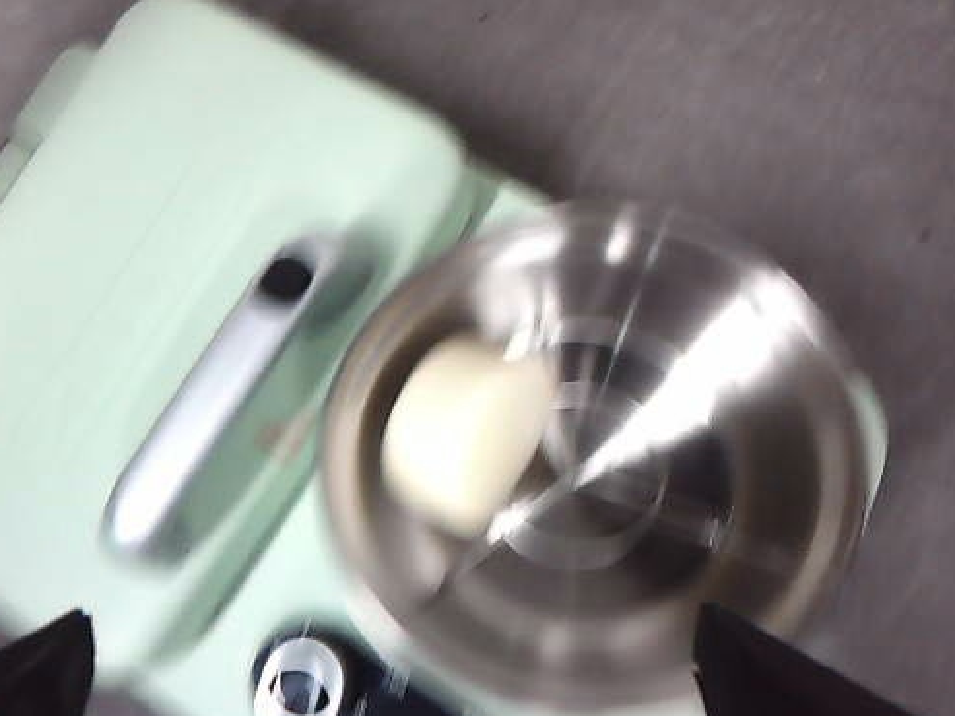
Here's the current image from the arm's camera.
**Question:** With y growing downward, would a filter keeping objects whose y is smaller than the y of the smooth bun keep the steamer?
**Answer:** No

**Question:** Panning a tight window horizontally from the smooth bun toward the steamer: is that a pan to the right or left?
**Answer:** Right

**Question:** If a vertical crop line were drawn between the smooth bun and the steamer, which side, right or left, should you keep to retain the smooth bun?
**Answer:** Left

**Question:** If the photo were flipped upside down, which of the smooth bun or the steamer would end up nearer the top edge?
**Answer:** The steamer

